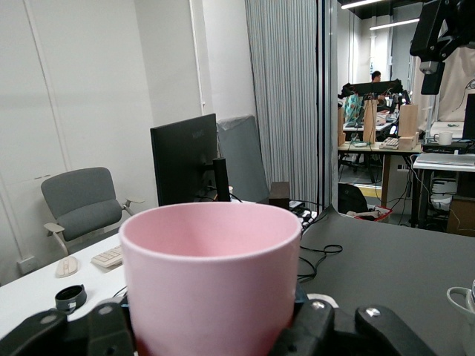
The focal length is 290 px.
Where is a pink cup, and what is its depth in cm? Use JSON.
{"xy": [209, 278], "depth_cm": 8.4}
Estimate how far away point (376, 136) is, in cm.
261.4
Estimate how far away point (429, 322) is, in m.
0.628
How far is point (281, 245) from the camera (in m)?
0.092
